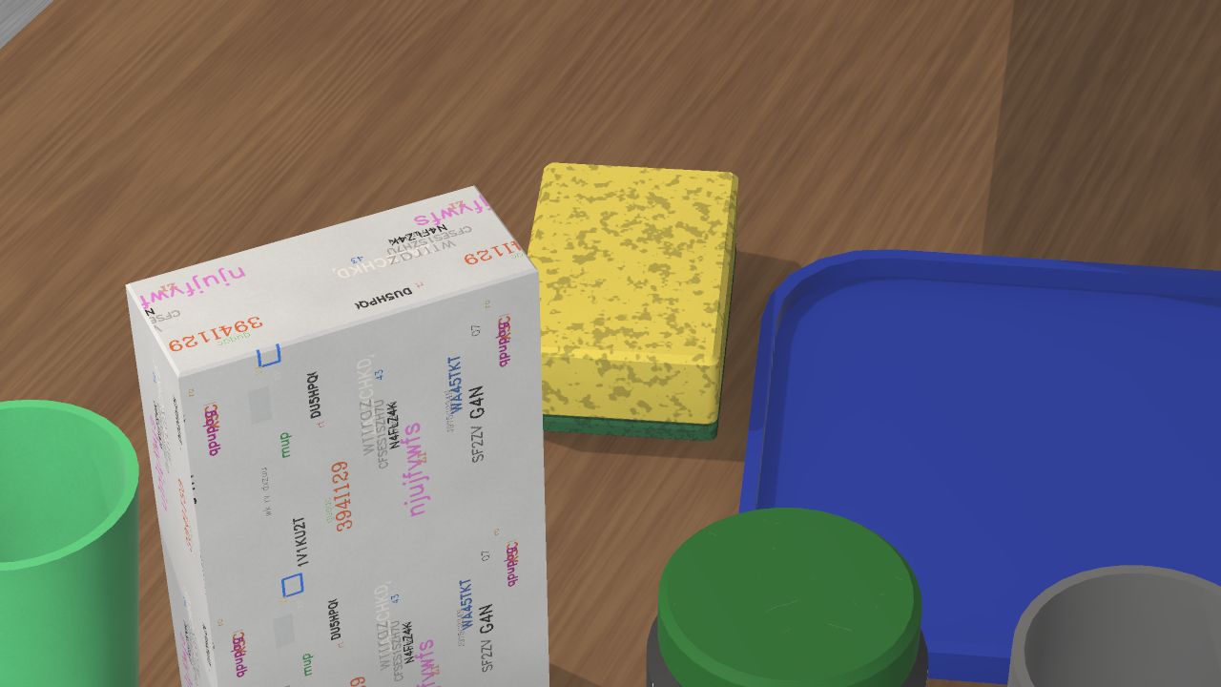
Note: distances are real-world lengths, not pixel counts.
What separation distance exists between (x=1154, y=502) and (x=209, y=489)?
313 mm

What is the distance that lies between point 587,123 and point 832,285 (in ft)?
0.415

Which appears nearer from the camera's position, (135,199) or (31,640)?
(31,640)

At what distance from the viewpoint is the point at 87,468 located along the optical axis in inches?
30.91

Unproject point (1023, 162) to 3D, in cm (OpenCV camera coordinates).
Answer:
(14.4, -6.3, 101.8)

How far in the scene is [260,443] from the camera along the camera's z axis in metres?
0.704

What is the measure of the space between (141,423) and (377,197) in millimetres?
135

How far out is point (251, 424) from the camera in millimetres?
699

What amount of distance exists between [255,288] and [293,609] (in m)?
0.089

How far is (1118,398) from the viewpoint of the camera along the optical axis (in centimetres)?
91.6

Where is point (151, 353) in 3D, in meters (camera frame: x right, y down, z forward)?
(-0.110, 0.002, 0.702)

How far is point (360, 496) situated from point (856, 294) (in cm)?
27.5

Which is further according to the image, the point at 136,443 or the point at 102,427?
the point at 136,443

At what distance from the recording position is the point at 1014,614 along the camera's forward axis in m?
0.842

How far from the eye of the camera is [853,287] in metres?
0.960

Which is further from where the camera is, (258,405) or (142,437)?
(142,437)

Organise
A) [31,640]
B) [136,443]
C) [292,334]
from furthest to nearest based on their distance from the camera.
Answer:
[136,443], [31,640], [292,334]

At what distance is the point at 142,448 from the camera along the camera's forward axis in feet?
2.967

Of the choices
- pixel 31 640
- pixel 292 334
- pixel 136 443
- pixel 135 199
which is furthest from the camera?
pixel 135 199

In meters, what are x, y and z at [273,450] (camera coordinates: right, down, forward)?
(-0.082, 0.026, 0.707)

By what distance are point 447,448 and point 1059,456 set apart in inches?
9.50

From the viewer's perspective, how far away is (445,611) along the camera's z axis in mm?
767

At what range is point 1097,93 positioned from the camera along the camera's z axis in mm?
1050
